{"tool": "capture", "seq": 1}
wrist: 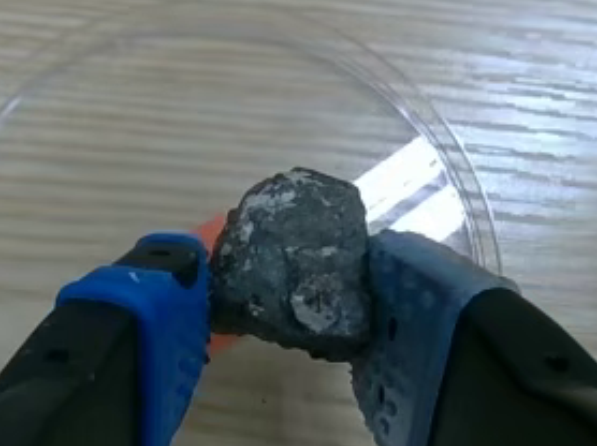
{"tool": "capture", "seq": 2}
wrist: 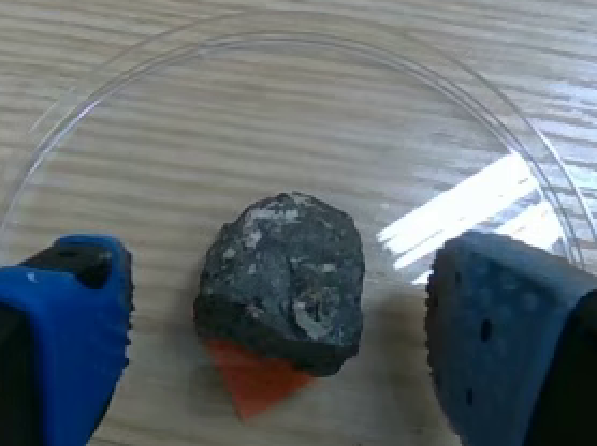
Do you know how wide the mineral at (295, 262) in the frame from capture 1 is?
Probably around 2.5 centimetres.
